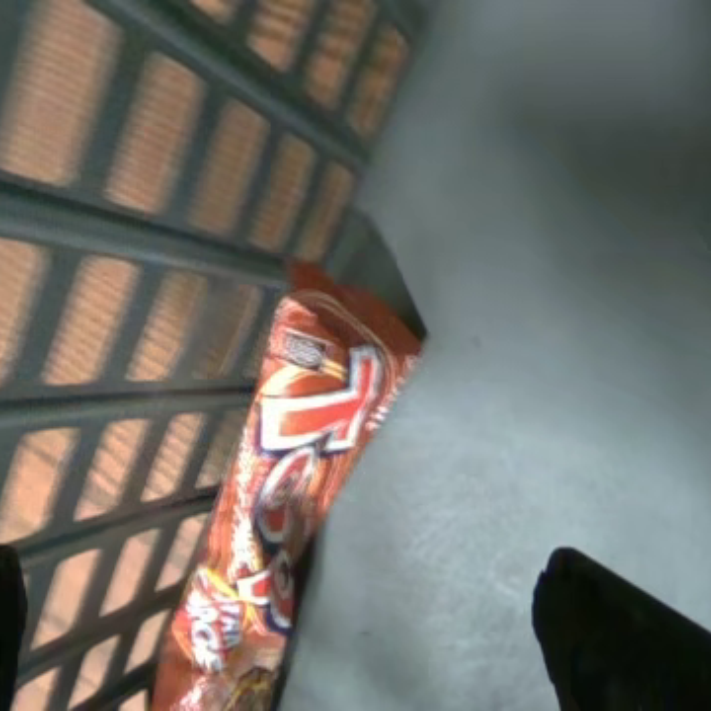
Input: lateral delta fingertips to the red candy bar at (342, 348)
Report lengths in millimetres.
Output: It's 18 mm right.
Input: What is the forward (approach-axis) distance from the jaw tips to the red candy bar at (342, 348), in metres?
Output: 0.079 m more.
